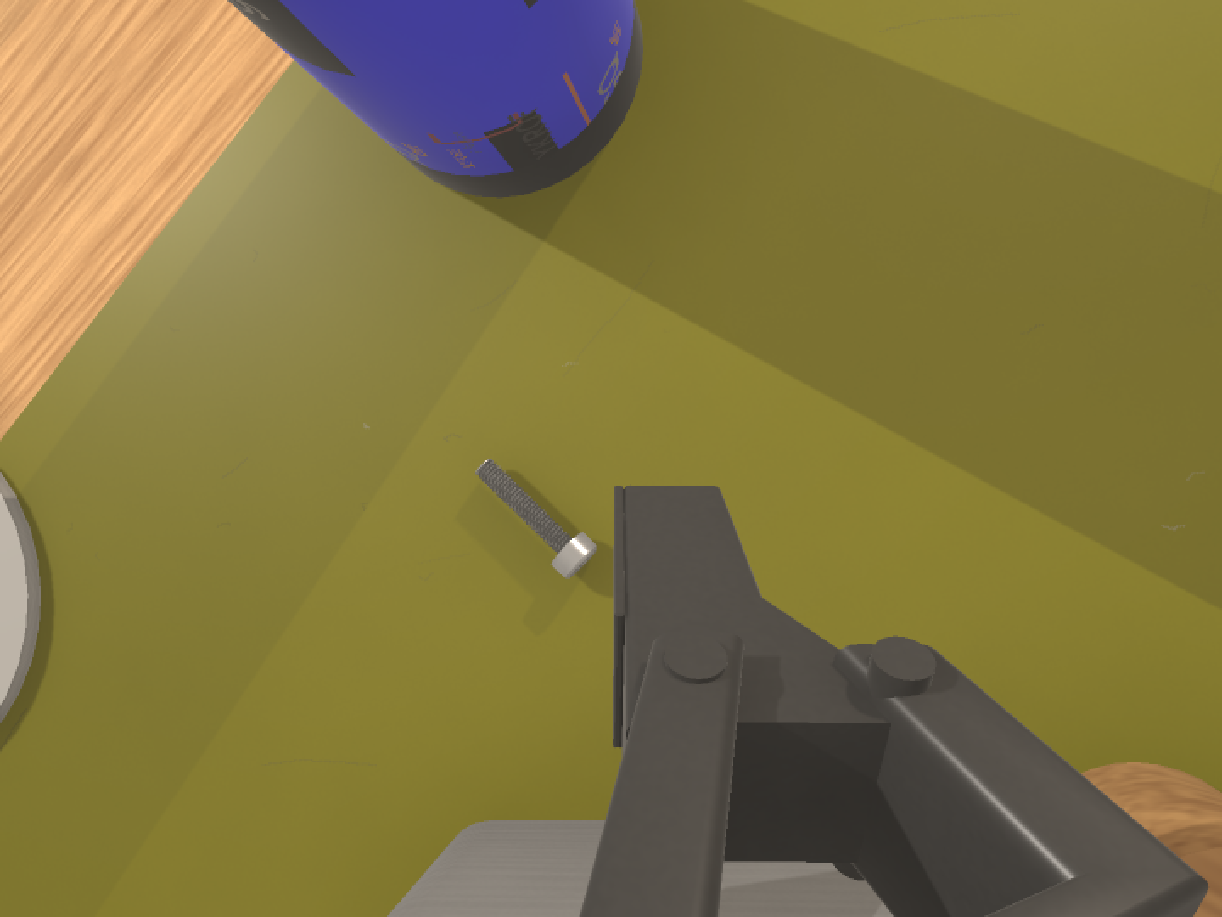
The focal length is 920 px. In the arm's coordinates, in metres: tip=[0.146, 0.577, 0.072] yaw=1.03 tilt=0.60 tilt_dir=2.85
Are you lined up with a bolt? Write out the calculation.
Bolt: pixel (538, 520)
Going straight down, the gripper lands at: (531, 512)
Gap right in the image ≈ 0.002 m
Gap up in the image ≈ -0.001 m
Image right, in the arm's axes = (cos(yaw), sin(yaw)) = (cos(1.03), sin(1.03)) = (0.515, 0.857)
Image up, in the arm's axes = (-sin(yaw), cos(yaw)) = (-0.857, 0.515)
Move = gap right · image right + gap up · image up = 0.002 · (0.515, 0.857) + (-0.001) · (-0.857, 0.515) = (0.002, 0.001) m
New position = tip + move = (0.146, 0.577) + (0.002, 0.001) = (0.148, 0.578) m
Distance to move = √(0.002² + 0.001²) = 0.002 m
Lined up (within 0.02 m)? 0.002 < 0.02, so yes
